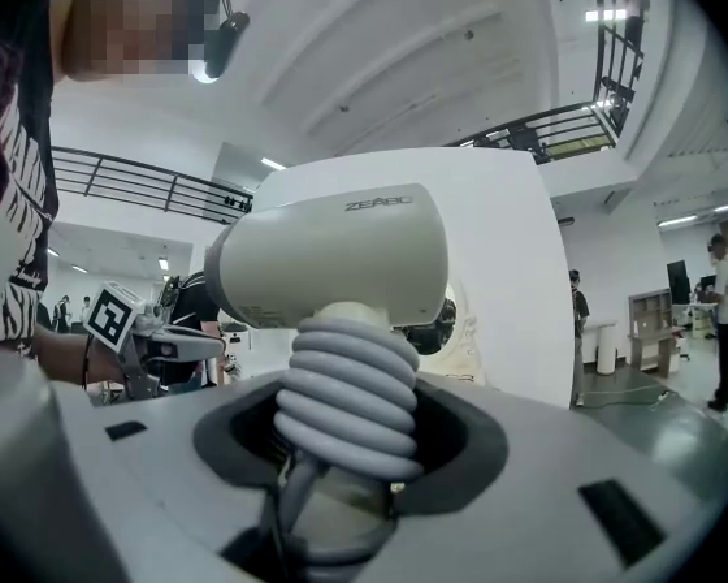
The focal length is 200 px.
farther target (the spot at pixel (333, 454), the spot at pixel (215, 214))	the spot at pixel (215, 214)
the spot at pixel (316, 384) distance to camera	70 mm
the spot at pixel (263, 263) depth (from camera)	91 mm
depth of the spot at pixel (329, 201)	94 mm
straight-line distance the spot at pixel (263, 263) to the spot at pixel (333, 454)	89 mm
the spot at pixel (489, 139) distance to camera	2231 mm
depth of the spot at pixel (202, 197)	2692 mm
